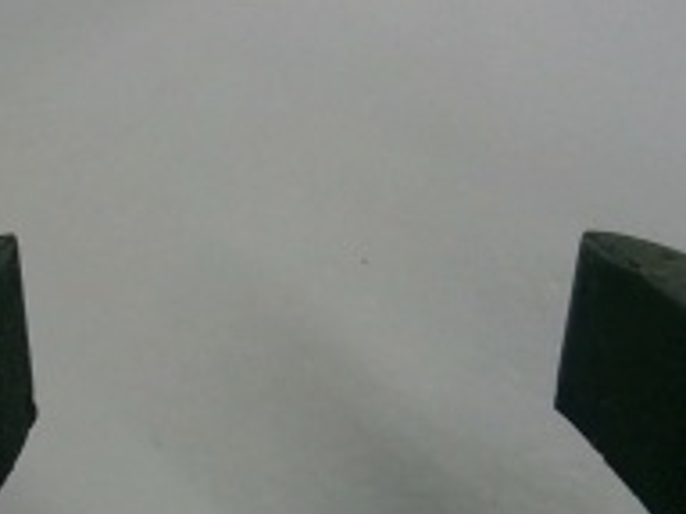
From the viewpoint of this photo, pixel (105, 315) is 17.3 cm away.
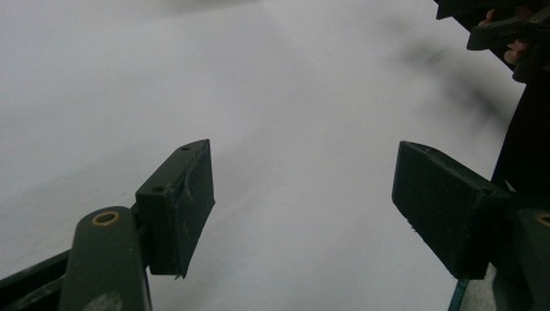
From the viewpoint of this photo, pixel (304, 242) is 17.1 cm away.
